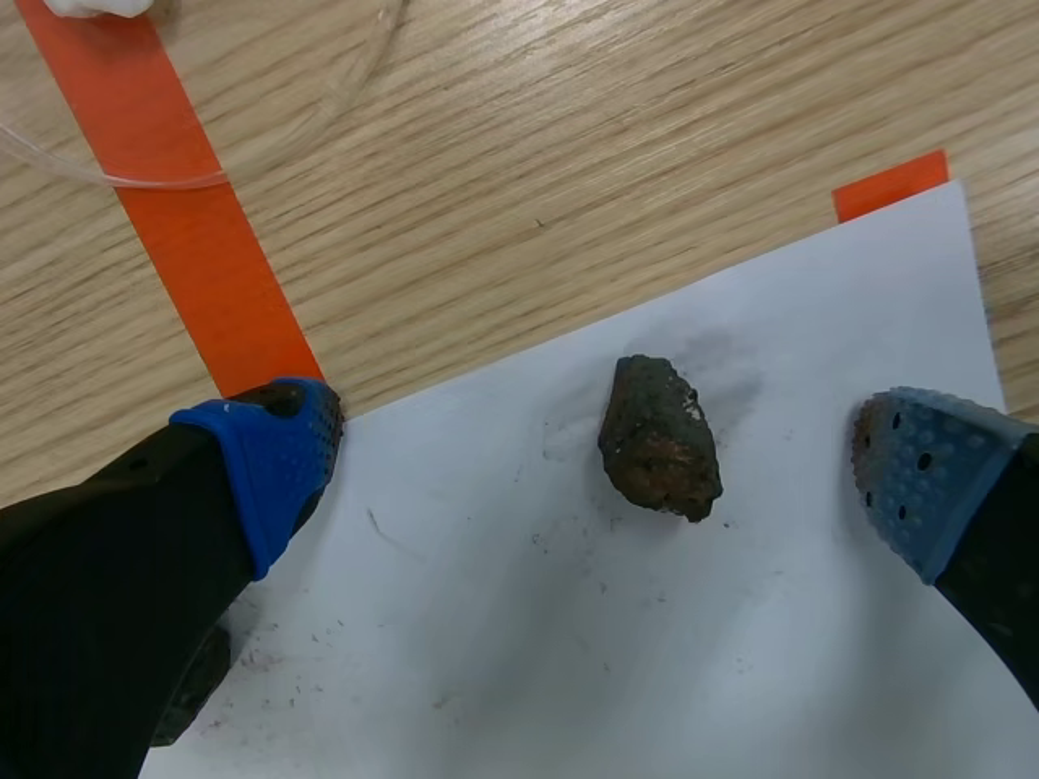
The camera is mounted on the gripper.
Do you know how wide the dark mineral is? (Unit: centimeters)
about 1.8 cm

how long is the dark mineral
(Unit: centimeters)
about 2.8 cm

